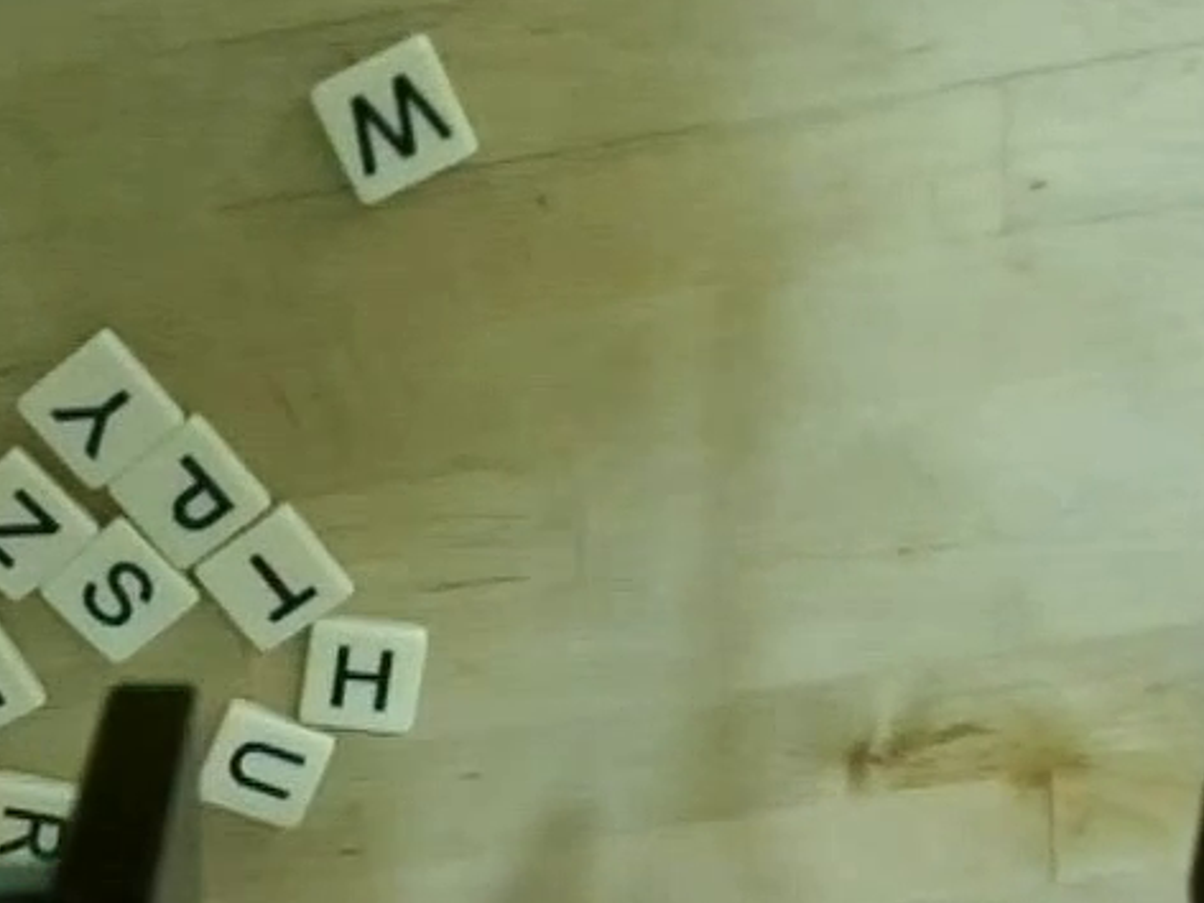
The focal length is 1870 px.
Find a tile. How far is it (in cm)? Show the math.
Pixel: (105, 411)
Edge pixels: (59, 363), (140, 459)
Size in pixels = sqrt((140 - 59)**2 + (459 - 363)**2) = 126 px
Real size ~ 1.9 cm
Depth = focal length * real size / size in pixels = 1870 * 1.9 / 126 = 28.2 cm
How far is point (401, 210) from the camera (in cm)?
27.6
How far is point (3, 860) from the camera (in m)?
0.314
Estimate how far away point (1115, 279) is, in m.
0.283
